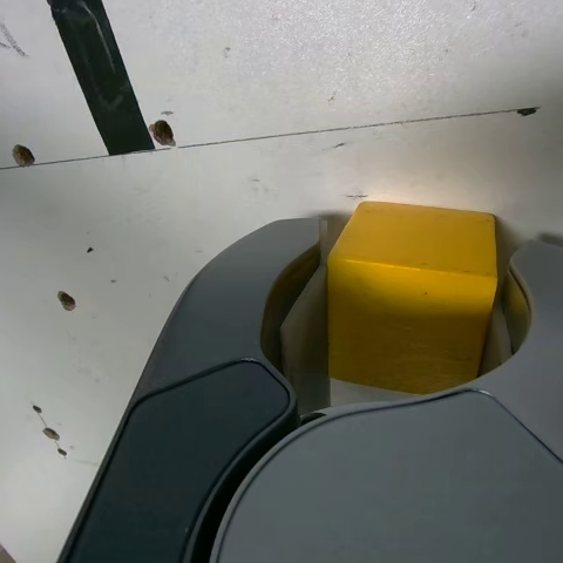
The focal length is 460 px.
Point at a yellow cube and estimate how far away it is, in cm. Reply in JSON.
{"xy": [412, 269], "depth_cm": 10.4}
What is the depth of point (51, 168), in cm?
17.1
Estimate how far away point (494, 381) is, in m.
0.068
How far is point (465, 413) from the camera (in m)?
0.063
